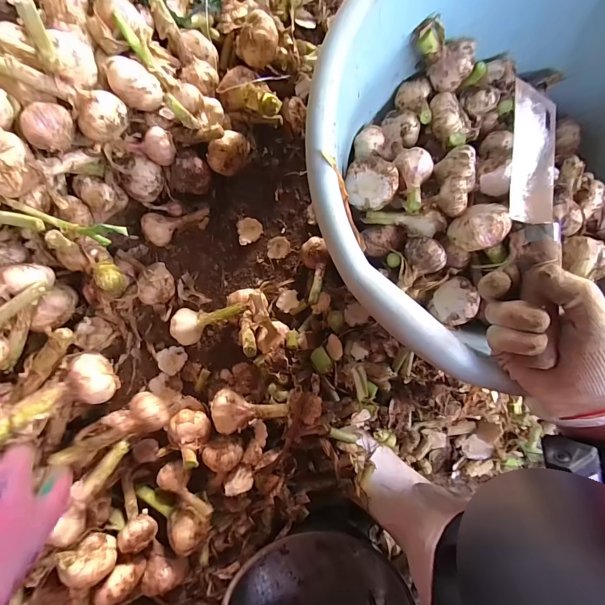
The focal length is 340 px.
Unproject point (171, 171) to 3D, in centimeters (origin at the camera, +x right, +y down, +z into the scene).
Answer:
(-17.2, -17.2, 44.0)

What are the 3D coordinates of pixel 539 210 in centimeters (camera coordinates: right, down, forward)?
(20.1, -7.8, 28.5)

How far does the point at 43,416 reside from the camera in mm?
368

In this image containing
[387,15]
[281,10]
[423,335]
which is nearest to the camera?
[423,335]

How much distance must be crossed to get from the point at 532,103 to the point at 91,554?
683mm

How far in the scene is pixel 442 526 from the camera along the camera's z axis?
299 mm

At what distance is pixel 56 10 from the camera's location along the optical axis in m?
0.349

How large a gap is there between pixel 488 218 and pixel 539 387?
7.36 inches

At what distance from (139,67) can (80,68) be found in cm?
5.7

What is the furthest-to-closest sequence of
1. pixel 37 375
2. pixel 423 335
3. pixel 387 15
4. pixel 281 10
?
1. pixel 281 10
2. pixel 37 375
3. pixel 387 15
4. pixel 423 335

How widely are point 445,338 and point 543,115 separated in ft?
0.720

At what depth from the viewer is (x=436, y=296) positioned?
405 millimetres

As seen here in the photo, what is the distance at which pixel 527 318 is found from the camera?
253 millimetres

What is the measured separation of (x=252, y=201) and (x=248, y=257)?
8.8 cm

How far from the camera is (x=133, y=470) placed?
489mm

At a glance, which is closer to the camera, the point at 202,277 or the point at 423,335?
the point at 423,335

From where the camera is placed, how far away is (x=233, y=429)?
46.4 cm

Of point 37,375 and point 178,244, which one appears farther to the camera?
point 178,244

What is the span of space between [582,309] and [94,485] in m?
0.538

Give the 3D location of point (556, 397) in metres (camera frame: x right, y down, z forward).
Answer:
(0.199, 0.075, 0.264)

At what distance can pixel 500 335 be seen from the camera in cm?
27.3

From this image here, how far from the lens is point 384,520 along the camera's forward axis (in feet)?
1.459

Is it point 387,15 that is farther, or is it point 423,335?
point 387,15
